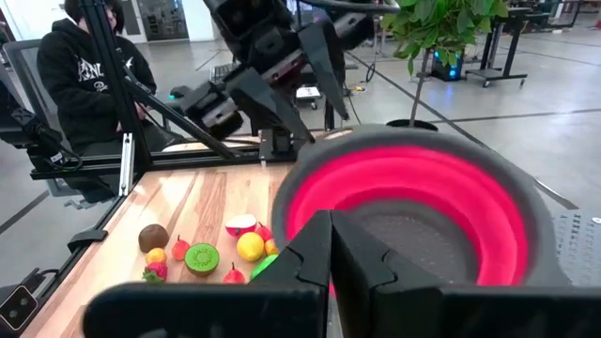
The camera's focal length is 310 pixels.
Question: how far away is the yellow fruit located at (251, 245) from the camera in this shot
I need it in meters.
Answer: Somewhere near 0.48 m.

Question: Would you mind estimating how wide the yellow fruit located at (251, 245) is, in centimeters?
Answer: 5 cm wide.

